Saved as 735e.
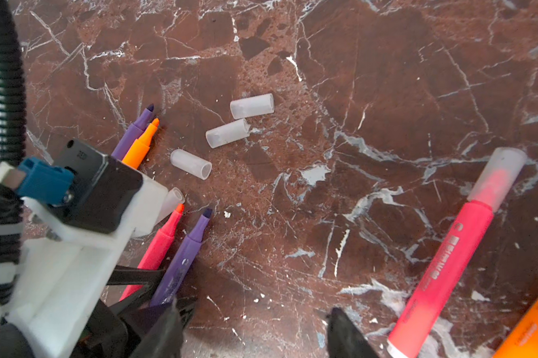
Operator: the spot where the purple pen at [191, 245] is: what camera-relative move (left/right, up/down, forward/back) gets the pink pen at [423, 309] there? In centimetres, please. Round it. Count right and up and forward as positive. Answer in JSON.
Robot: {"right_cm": -15, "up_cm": 2, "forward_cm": 6}
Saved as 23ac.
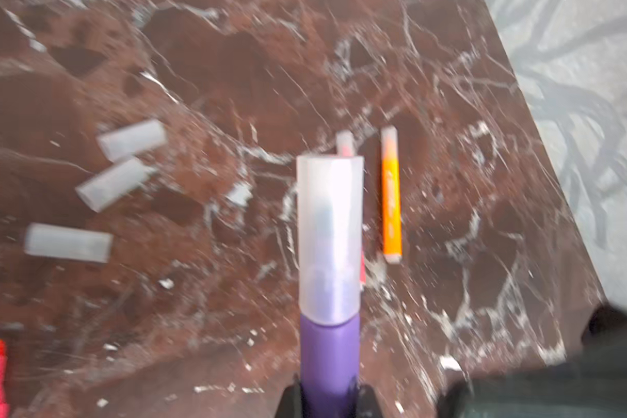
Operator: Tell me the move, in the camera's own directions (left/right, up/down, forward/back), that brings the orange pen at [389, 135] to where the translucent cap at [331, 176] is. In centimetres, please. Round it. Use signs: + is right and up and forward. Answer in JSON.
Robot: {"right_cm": -6, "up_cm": -6, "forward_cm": -29}
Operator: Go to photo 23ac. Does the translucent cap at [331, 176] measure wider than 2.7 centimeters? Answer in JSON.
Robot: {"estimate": false}
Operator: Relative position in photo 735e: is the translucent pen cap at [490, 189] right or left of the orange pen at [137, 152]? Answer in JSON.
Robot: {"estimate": "right"}
